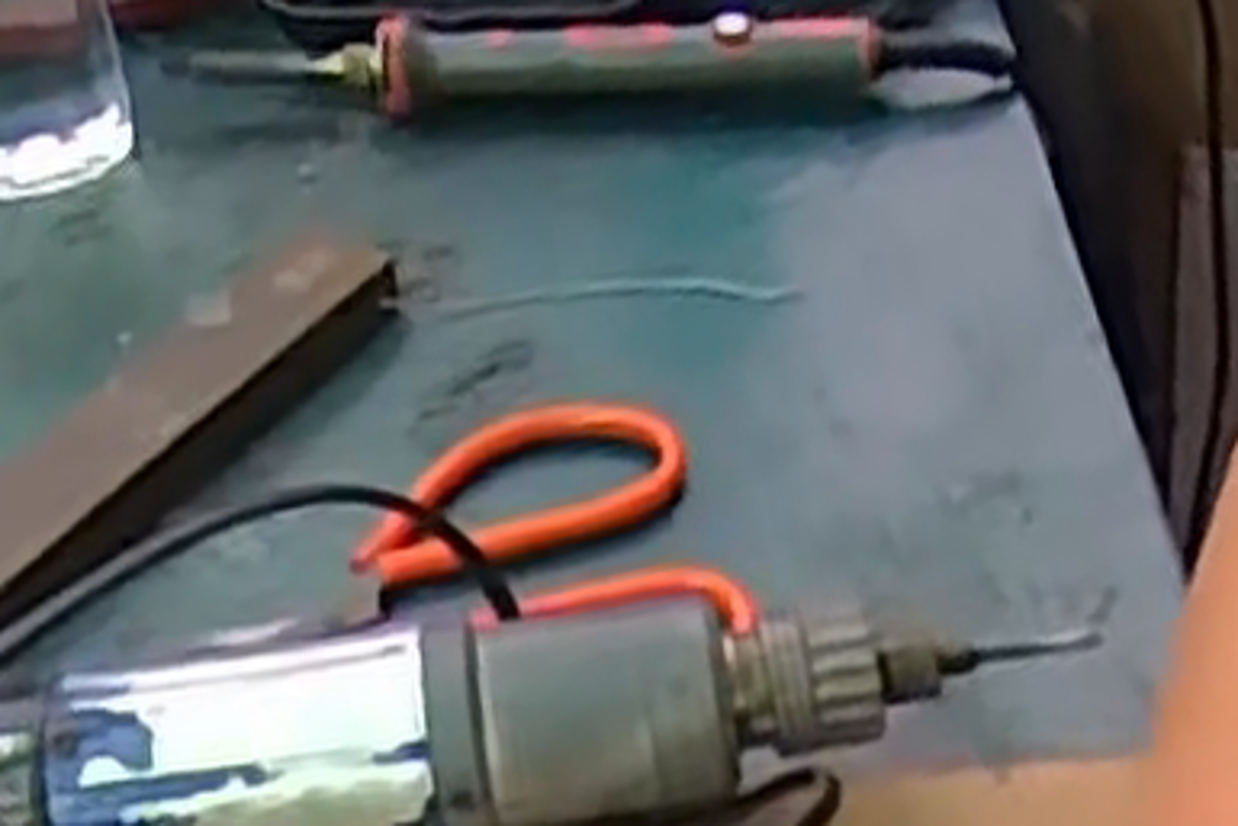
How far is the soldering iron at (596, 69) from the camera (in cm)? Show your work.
Opposite edges: (180, 63), (1011, 63)
Physical size parallel to the image plane ≈ 22.7 cm
Apparent size = 1011 - 180 = 831 px
Focal length ≈ 2220 px
Distance from the camera = focal length × physical size / apparent size = 2220 × 22.7 / 831 = 60.6 cm
